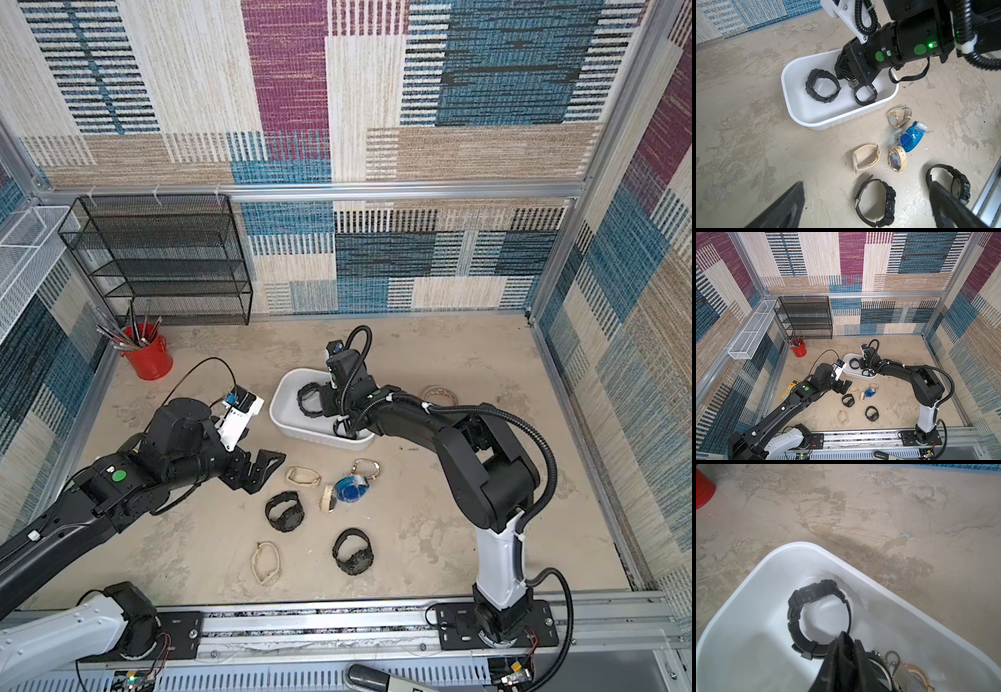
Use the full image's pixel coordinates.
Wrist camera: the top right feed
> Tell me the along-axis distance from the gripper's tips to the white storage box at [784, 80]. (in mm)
203 millimetres
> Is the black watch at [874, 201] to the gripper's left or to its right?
Right
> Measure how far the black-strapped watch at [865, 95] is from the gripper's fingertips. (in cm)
27.3 centimetres
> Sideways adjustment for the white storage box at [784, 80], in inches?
Left: 6.7 inches
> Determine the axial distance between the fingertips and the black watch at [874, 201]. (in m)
0.095 metres
